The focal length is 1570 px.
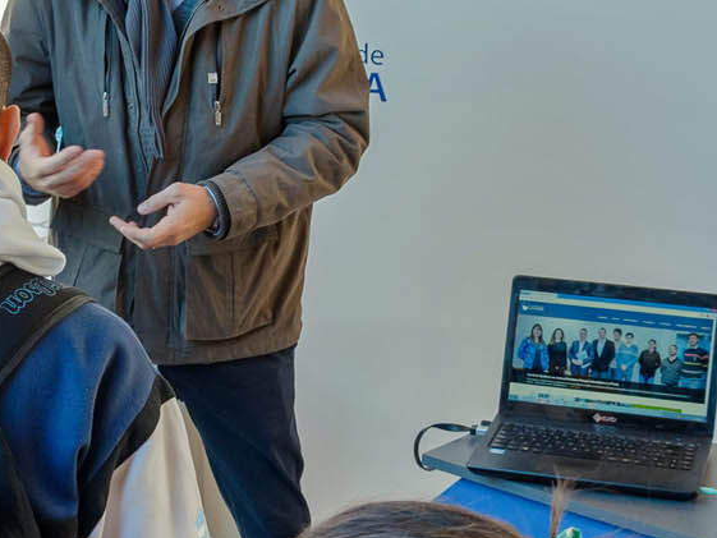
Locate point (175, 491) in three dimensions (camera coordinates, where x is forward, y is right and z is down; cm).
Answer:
(163, -19, 23)

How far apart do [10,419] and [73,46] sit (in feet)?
5.08

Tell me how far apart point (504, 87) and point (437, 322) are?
1.87 feet

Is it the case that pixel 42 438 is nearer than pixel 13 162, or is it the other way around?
pixel 42 438

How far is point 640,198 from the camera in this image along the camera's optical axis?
3.40 meters

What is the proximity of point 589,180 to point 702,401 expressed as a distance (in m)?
1.13

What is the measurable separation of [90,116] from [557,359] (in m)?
1.04

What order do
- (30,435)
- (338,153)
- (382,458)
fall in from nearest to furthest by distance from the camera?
(30,435)
(338,153)
(382,458)

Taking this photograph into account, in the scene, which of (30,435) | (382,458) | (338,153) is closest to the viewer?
(30,435)

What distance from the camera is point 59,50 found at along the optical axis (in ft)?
9.65

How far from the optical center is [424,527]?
1.21 m

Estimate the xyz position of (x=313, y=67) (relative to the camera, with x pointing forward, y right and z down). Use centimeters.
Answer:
(294, -9, -38)

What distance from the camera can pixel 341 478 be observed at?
12.5 ft

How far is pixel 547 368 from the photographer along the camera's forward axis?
2.45 metres

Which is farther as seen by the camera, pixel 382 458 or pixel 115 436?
pixel 382 458

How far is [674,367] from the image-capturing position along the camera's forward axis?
2.40 m

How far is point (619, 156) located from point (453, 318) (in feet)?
1.78

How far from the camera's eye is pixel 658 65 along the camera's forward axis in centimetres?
333

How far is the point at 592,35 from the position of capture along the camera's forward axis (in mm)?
3368

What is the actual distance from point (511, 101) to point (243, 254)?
84cm

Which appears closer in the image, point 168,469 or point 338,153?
point 168,469

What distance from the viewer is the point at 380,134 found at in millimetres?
3578

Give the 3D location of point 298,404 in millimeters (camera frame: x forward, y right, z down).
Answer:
(3810, -148, 330)
